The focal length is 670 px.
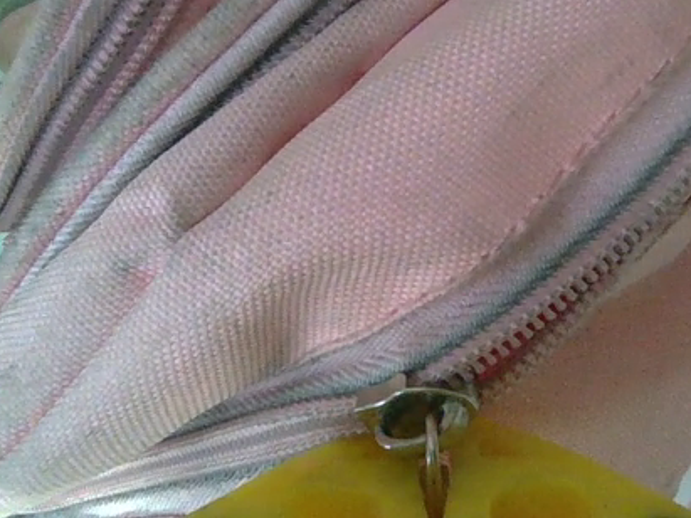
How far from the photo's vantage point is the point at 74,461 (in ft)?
0.323

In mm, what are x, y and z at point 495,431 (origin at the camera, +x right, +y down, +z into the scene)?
(19, 22, 83)

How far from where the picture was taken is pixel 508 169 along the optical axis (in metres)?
0.076

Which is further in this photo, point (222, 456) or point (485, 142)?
point (222, 456)

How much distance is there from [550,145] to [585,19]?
0.051 ft

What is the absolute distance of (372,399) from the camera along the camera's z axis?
8.0 cm

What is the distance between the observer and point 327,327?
83mm

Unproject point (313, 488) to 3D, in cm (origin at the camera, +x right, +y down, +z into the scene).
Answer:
(-0.3, 2.5, 7.4)

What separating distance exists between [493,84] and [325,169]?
0.87 inches

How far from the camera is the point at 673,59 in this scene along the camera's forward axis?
75mm

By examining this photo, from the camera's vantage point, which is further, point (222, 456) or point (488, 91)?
point (222, 456)

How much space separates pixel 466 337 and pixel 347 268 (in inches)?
0.66

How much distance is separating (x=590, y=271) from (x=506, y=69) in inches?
1.04

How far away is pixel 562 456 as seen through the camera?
0.076 m

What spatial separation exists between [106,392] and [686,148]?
8.1 centimetres

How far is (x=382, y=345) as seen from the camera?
0.268ft

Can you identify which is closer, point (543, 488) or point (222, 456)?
point (543, 488)

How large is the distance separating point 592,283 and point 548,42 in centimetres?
3.0

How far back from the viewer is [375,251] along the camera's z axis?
0.079 metres

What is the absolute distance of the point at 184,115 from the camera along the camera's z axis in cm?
9.2

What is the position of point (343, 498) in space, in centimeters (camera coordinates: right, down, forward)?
(0.0, 2.5, 7.3)
